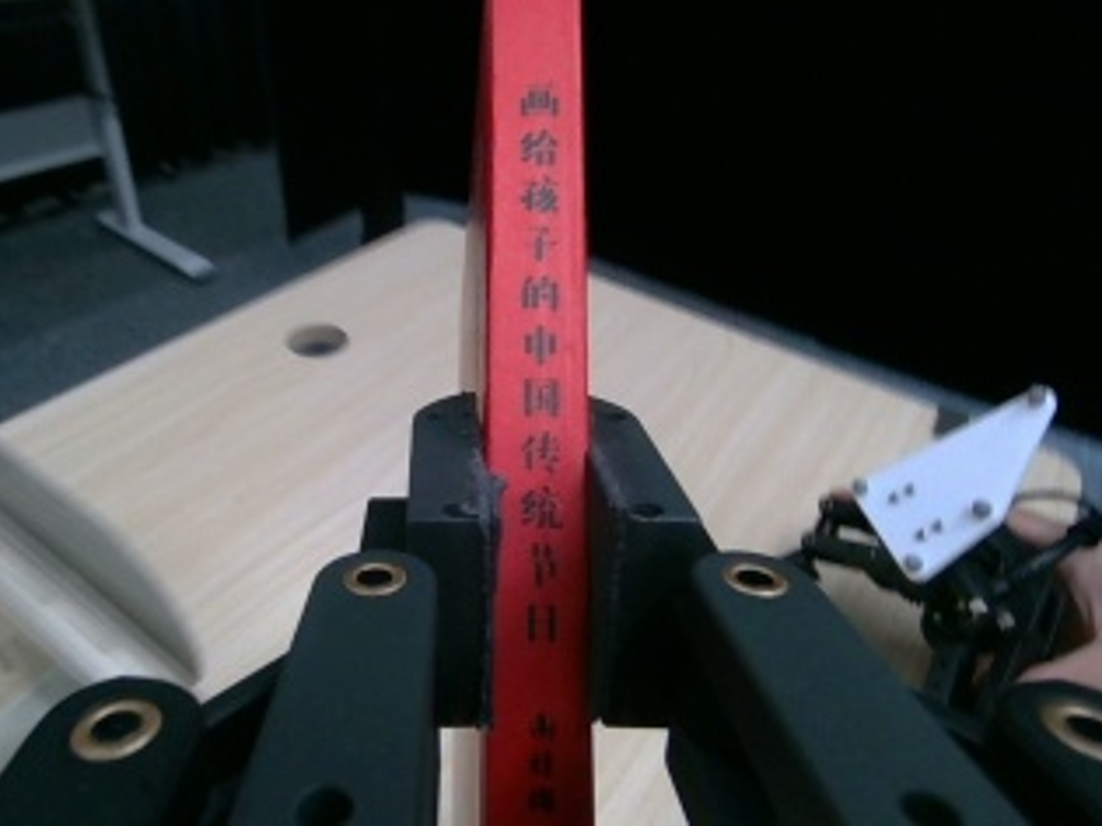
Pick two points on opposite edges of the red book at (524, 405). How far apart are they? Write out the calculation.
Physical span ≈ 1.3 cm
Endpoints: (481, 406), (586, 404)
Apparent span = √((586 − 481)² + (406 − 404)²) = 105 px
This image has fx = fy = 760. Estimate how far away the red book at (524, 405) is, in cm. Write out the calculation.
Distance = focal length × physical span / apparent span = 760 × 1.3 / 105 = 9.4 cm
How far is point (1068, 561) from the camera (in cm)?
31.1
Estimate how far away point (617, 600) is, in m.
0.078
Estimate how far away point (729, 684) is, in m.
0.063
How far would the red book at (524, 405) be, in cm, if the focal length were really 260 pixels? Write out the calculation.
Distance = focal length × physical span / apparent span = 260 × 1.3 / 105 = 3.2 cm
